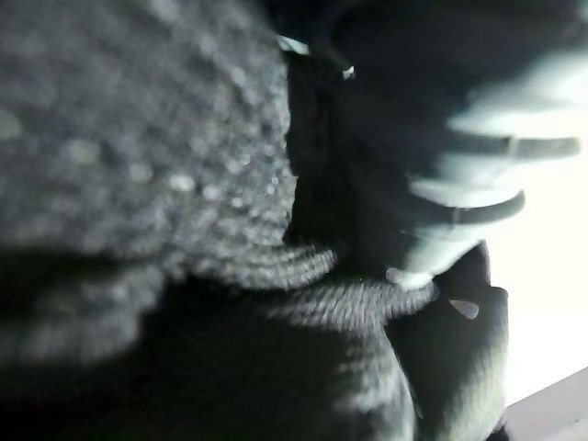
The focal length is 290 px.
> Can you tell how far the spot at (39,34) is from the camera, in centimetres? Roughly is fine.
The depth is 7 cm.
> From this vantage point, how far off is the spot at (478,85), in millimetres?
69 mm or so.
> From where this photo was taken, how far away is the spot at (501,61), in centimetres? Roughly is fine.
7 cm, roughly.
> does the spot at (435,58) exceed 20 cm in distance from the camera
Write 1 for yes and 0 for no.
0
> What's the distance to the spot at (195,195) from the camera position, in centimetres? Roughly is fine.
I'd say 8 cm.
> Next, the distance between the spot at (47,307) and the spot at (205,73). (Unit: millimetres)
~71 mm
